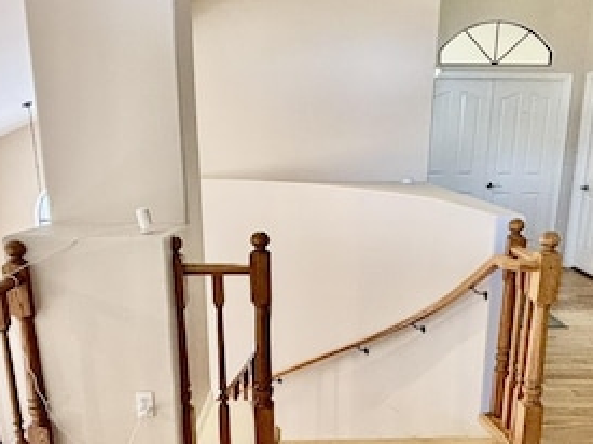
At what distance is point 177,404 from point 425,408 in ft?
6.50

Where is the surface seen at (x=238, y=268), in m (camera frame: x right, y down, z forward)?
(-0.22, 0.20, 2.24)

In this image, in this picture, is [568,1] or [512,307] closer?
[512,307]

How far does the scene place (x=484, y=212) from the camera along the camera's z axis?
3328mm

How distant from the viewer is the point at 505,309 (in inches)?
104

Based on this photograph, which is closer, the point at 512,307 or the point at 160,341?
the point at 160,341

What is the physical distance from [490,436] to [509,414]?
0.15 metres

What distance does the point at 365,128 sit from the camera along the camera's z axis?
4.97 metres

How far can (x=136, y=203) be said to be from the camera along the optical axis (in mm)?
2364

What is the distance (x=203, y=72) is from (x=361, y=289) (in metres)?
2.26

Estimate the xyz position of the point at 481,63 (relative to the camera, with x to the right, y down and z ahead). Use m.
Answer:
(1.93, -1.58, 5.92)

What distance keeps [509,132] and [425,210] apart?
256 cm

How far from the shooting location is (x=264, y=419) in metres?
2.28

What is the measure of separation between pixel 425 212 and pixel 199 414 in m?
2.10

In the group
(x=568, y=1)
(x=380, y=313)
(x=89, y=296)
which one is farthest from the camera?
(x=568, y=1)

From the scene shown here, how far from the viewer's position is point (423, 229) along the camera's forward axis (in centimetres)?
396

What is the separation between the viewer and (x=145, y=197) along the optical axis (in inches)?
93.1

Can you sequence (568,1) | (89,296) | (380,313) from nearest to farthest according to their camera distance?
1. (89,296)
2. (380,313)
3. (568,1)

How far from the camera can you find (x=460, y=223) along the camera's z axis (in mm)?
3586

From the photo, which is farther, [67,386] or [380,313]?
[380,313]

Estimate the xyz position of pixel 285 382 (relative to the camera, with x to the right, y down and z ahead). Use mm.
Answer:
(-77, 1337, 4508)

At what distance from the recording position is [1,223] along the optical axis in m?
6.69

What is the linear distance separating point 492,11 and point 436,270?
327 centimetres
